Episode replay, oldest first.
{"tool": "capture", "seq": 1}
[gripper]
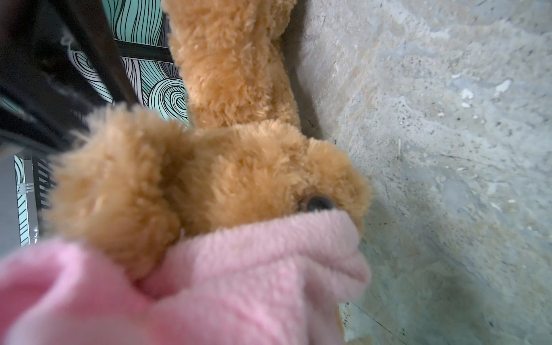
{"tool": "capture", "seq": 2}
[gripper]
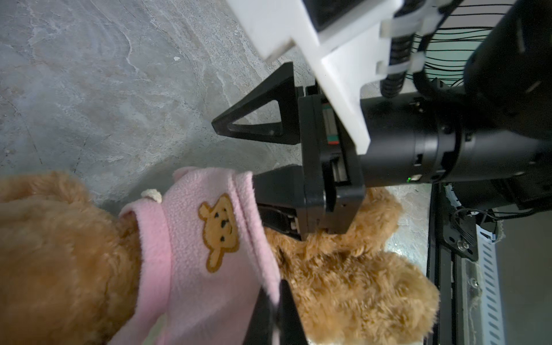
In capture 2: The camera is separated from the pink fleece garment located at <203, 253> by 11 centimeters.
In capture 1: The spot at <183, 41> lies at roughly 11 centimeters from the camera.
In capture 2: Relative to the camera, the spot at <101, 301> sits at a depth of 10 centimeters.
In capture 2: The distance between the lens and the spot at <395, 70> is 9 centimeters.
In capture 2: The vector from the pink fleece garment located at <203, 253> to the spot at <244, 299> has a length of 3 centimeters.
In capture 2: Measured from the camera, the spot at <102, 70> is 24 centimeters away.
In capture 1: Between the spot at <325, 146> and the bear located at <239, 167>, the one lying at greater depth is the spot at <325, 146>.
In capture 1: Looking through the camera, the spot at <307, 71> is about 20 centimeters away.
